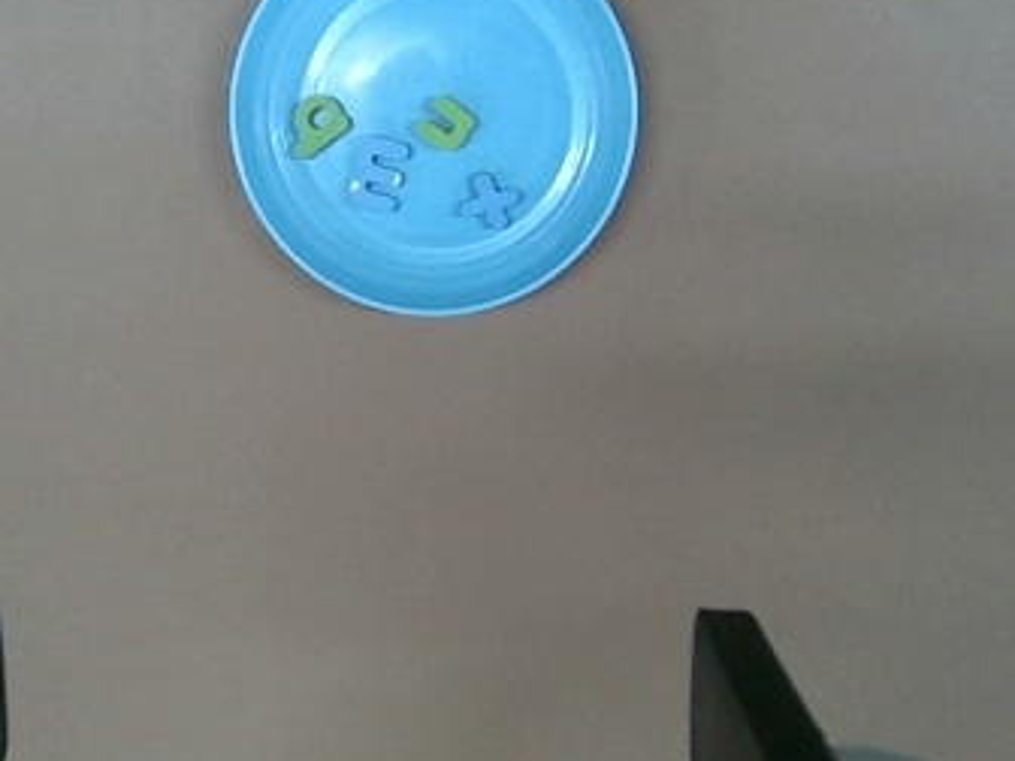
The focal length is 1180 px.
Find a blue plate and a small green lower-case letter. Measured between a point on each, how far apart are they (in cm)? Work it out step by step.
Blue plate: pixel (433, 92), depth: about 59.0 cm
Small green lower-case letter: pixel (321, 116), depth: about 58.9 cm
Offset across the image: about 5.7 cm
Depth offset = 59.0 - 58.9 = 0.1 cm
Total distance = sqrt(offset across the image^2 + depth offset^2) = sqrt(5.7^2 + 0.1^2) = 5.7 cm
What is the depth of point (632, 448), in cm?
61.5
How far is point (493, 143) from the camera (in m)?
0.59
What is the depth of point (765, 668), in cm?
13.2
